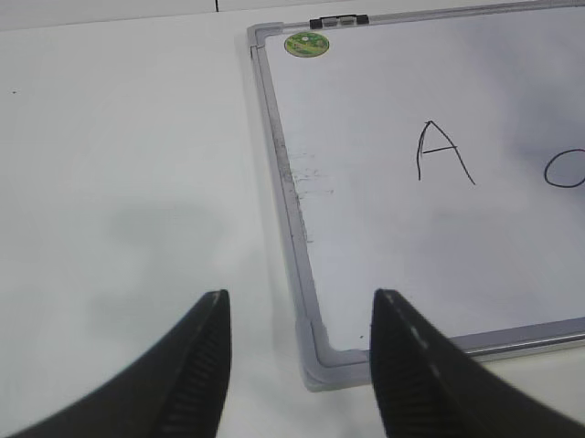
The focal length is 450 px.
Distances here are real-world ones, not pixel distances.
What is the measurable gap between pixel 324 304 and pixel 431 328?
0.812 ft

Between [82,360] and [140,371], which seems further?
[82,360]

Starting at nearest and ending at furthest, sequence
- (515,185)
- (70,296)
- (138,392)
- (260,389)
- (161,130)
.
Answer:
1. (138,392)
2. (260,389)
3. (70,296)
4. (515,185)
5. (161,130)

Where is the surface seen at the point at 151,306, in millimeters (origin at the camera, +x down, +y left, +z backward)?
(78, 108, -346)

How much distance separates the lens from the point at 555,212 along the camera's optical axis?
0.391m

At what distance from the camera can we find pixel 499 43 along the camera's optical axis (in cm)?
55.5

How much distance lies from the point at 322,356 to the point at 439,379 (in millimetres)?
246

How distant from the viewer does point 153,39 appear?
586mm

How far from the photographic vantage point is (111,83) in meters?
0.527

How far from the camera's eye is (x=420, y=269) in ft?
1.168

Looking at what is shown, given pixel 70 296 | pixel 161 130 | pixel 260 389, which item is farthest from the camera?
pixel 161 130

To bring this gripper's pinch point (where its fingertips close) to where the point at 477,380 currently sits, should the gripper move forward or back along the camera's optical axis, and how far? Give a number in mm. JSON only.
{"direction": "back", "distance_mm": 44}

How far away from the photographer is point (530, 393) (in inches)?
11.94

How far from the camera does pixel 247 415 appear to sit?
0.971 feet

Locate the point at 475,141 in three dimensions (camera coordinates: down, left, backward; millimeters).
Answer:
(-61, -181, -446)

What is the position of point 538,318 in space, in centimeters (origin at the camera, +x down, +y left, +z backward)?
(8.3, -17.9, -33.0)

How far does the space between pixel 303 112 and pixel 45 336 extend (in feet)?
1.016

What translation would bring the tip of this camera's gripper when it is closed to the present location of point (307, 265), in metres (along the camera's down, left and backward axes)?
(0.018, -0.010, -0.239)

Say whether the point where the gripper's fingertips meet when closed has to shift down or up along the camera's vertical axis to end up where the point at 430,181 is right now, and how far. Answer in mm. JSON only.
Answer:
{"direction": "up", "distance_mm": 53}

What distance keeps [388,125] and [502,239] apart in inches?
6.32

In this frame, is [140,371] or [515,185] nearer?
[140,371]

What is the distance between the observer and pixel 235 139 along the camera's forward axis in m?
0.465

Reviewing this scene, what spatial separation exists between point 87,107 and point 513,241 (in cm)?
44.9

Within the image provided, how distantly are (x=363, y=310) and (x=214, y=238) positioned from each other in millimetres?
139

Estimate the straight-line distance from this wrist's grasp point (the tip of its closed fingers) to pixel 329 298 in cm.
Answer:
22.6

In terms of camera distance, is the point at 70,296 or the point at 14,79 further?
the point at 14,79

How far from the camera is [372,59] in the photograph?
536 millimetres
